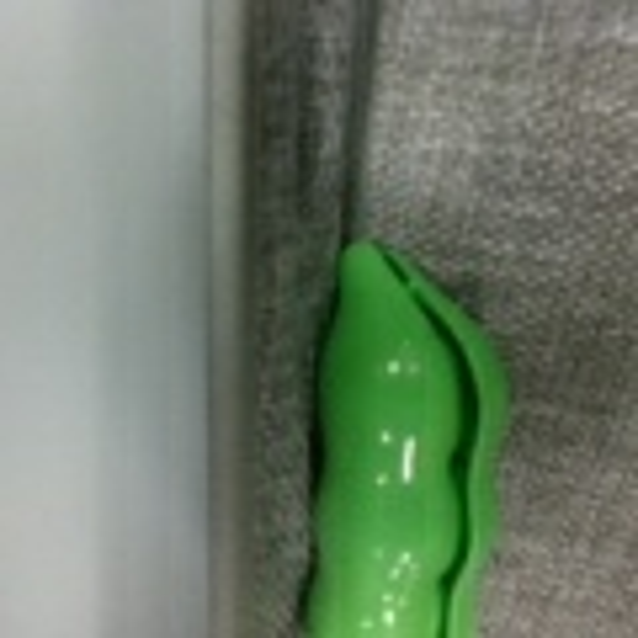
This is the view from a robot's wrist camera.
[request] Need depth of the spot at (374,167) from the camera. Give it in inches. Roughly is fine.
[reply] 6 inches
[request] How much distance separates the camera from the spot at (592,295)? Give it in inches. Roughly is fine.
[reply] 6 inches
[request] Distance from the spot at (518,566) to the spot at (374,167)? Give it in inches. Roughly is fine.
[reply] 3 inches
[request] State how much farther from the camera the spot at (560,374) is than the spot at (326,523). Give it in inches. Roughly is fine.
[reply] 2 inches
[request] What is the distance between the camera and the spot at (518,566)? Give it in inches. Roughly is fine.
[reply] 7 inches
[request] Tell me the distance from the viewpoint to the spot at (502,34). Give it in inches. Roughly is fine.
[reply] 6 inches
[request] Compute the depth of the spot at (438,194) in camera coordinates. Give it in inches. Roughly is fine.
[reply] 6 inches
